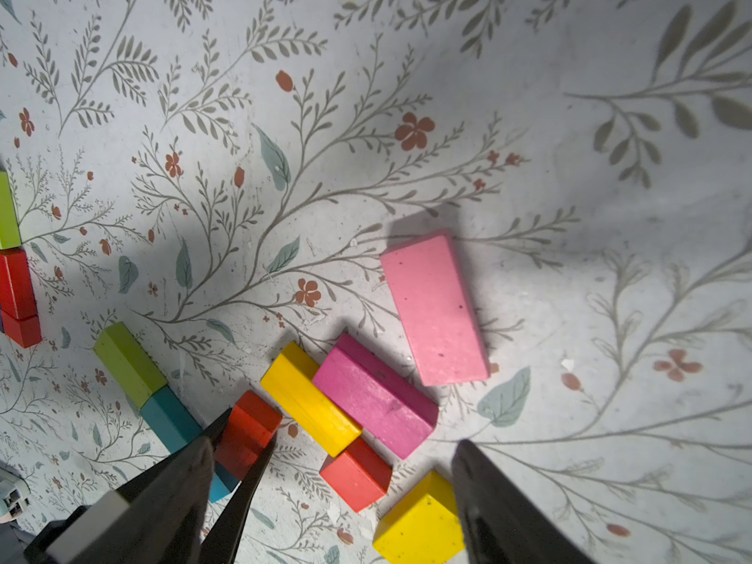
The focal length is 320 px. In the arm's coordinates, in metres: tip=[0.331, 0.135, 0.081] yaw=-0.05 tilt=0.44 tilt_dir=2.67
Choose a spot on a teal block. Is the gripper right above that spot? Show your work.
Teal block: at (169, 420)
Where the gripper would land: (395, 342)
Gap right in the image ≈ -0.163 m
Gap up in the image ≈ -0.089 m
Image right, in the arm's axes = (cos(yaw), sin(yaw)) = (cos(-0.05), sin(-0.05)) = (0.999, -0.050)
Image up, in the arm's axes = (-sin(yaw), cos(yaw)) = (0.050, 0.999)
Move = gap right · image right + gap up · image up = -0.163 · (0.999, -0.050) + (-0.089) · (0.050, 0.999) = (-0.167, -0.081) m
Target = tip + move = (0.331, 0.135) + (-0.167, -0.081) = (0.164, 0.054) m
Distance to move = √((-0.167)² + (-0.081)²) = 0.186 m
Lined up (within 0.02 m)? 0.186 ≥ 0.02, so no
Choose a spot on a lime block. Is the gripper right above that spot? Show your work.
Lime block: at (124, 361)
Where the gripper would land: (395, 342)
Gap right in the image ≈ -0.200 m
Gap up in the image ≈ -0.051 m
Image right, in the arm's axes = (cos(yaw), sin(yaw)) = (cos(-0.05), sin(-0.05)) = (0.999, -0.050)
Image up, in the arm's axes = (-sin(yaw), cos(yaw)) = (0.050, 0.999)
Move = gap right · image right + gap up · image up = -0.200 · (0.999, -0.050) + (-0.051) · (0.050, 0.999) = (-0.202, -0.041) m
Target = tip + move = (0.331, 0.135) + (-0.202, -0.041) = (0.129, 0.094) m
Distance to move = √((-0.202)² + (-0.041)²) = 0.206 m
Lined up (within 0.02 m)? 0.206 ≥ 0.02, so no
